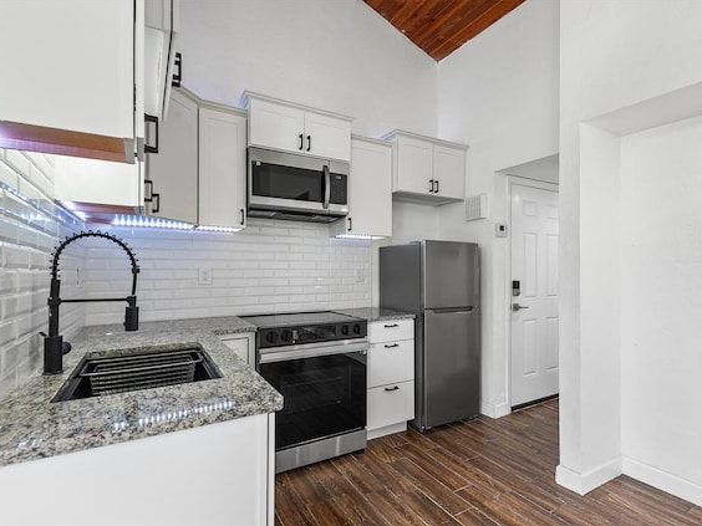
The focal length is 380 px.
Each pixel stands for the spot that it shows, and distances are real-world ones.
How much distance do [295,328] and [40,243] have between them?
146 centimetres

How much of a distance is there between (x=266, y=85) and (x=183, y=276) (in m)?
1.68

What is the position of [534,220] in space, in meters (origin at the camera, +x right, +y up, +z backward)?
(1.79, 0.41, -3.68)

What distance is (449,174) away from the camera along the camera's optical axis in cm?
356

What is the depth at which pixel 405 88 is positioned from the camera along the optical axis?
3.84m

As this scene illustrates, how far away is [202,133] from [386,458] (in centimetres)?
250

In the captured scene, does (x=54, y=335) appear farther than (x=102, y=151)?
Yes

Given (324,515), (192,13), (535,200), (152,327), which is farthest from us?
(535,200)

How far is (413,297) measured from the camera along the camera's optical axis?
10.3 ft

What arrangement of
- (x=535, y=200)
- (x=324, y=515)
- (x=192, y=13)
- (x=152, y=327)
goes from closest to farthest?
(x=324, y=515), (x=152, y=327), (x=192, y=13), (x=535, y=200)

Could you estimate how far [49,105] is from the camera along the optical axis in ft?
2.44

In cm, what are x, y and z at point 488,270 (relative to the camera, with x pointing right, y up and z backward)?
(123, -7, -340)

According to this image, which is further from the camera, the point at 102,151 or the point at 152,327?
the point at 152,327

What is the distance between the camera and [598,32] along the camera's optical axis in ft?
7.08

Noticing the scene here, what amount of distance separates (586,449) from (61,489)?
99.7 inches

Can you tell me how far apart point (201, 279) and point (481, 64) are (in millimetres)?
3117

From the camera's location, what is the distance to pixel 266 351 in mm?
2436

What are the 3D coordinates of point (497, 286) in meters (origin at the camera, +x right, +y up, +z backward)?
(1.30, -0.21, -3.38)

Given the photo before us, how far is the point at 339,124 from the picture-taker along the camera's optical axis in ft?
9.78

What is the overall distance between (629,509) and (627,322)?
3.48 ft

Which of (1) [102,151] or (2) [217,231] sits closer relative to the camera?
(1) [102,151]

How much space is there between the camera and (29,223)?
1228 millimetres

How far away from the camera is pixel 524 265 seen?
3.59 meters
